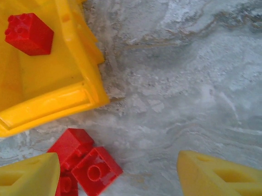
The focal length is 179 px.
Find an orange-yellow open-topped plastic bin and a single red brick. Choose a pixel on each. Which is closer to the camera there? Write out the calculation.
Orange-yellow open-topped plastic bin: pixel (77, 56), depth ≈ 13.2 cm
Single red brick: pixel (29, 33), depth ≈ 18.9 cm
Comparison: 13.2 < 18.9
Answer: orange-yellow open-topped plastic bin
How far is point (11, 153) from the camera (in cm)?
20.9
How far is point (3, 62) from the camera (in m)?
0.20
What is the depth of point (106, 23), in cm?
21.0
